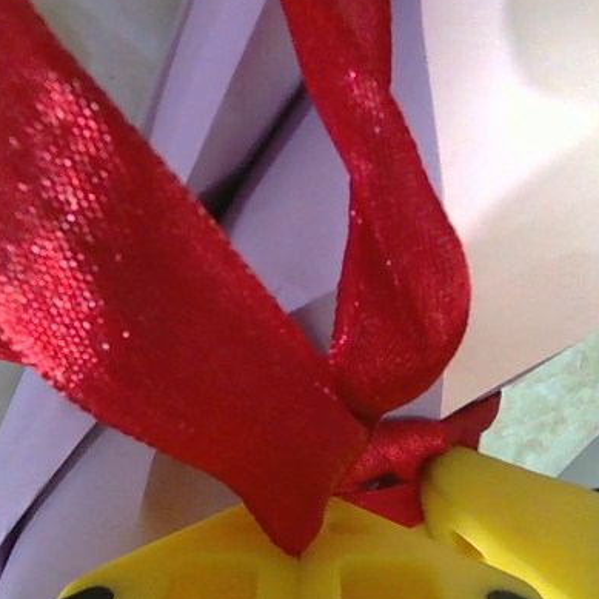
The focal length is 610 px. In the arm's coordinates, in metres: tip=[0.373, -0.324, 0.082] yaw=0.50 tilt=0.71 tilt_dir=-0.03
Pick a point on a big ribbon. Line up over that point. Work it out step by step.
Big ribbon: at (105, 282)
Going straight down, the gripper lands at: (122, 292)
Gap right in the picture ≈ -0.016 m
Gap up in the picture ≈ 0.053 m
Picture right, in the arm's axes = (cos(yaw), sin(yaw)) = (cos(0.50), sin(0.50)) = (0.878, 0.479)
Picture up, in the arm's axes = (-sin(yaw), cos(yaw)) = (-0.479, 0.878)
Move = gap right × picture right + gap up × picture up = -0.016 × (0.878, 0.479) + 0.053 × (-0.479, 0.878) = (-0.039, 0.039) m
New position = tip + move = (0.373, -0.324) + (-0.039, 0.039) = (0.334, -0.285) m
Distance to move = √((-0.039)² + 0.039²) = 0.055 m
Lined up already (within 0.02 m)? 0.055 ≥ 0.02, so no
